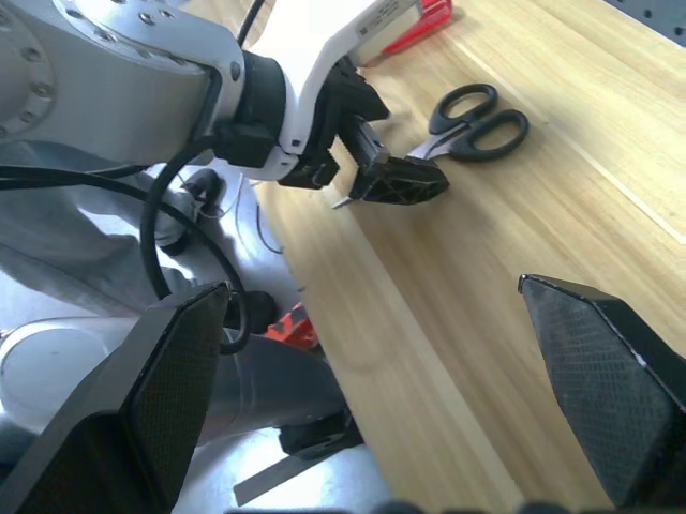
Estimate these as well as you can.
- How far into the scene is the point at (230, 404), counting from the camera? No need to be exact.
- 14 in from the camera.
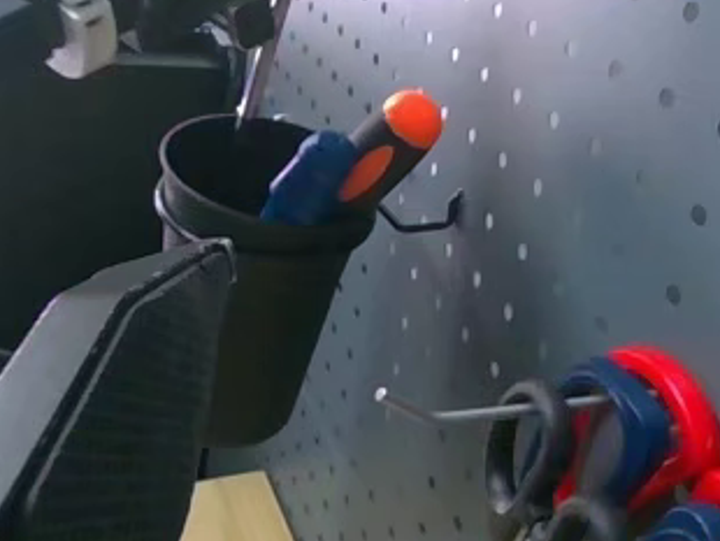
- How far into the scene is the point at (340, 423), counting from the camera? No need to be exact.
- 22 in from the camera.
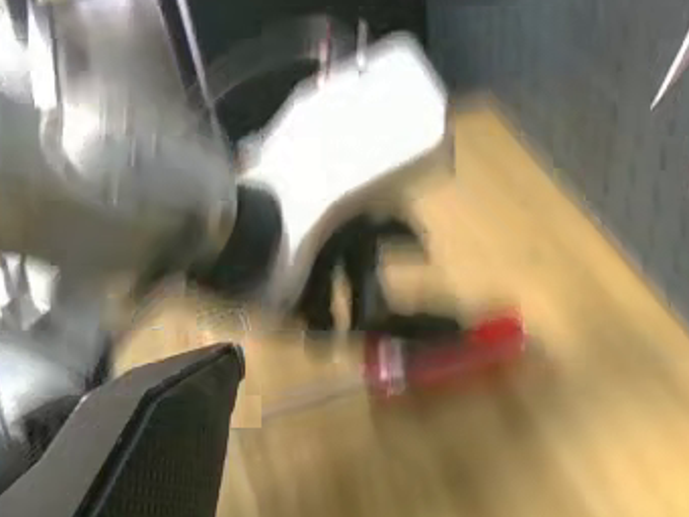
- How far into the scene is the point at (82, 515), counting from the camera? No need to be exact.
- 3 in from the camera.
